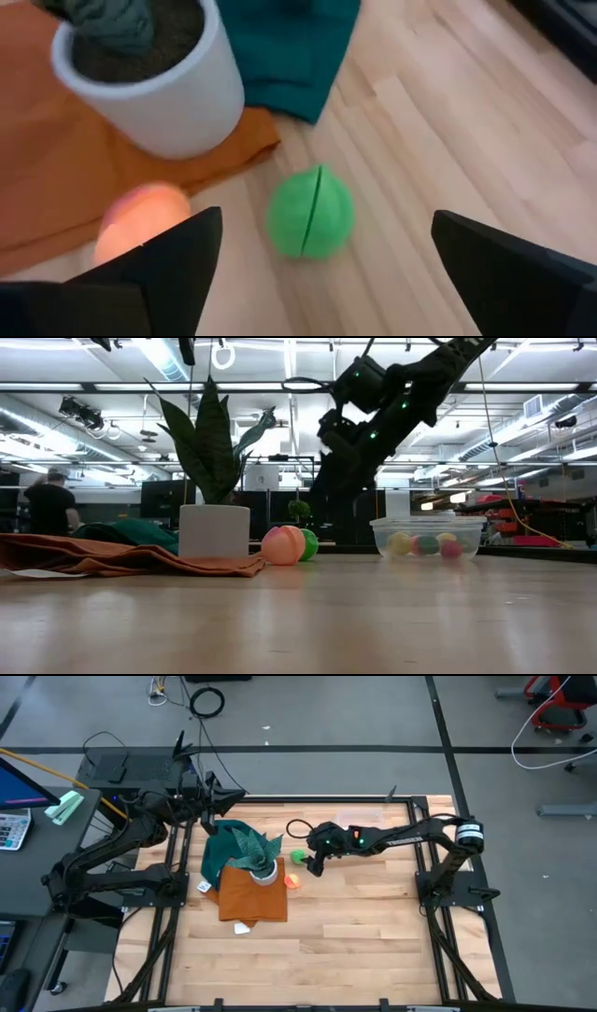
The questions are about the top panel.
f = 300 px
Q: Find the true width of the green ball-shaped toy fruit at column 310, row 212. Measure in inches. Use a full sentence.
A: The real-world width of the green ball-shaped toy fruit at column 310, row 212 is close to 2.0in.
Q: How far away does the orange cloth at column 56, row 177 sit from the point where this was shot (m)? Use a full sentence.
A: The estimated depth of the orange cloth at column 56, row 177 from the camera is 0.211m.
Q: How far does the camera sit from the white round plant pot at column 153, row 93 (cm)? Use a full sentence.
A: Measured from the camera, the white round plant pot at column 153, row 93 is 15.4cm away.
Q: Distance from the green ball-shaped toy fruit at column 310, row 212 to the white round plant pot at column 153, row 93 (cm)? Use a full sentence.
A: The green ball-shaped toy fruit at column 310, row 212 lies at a distance from the white round plant pot at column 153, row 93 of about 10.0cm.
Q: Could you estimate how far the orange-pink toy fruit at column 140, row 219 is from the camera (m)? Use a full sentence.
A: The orange-pink toy fruit at column 140, row 219 sits 0.153m from the camera.
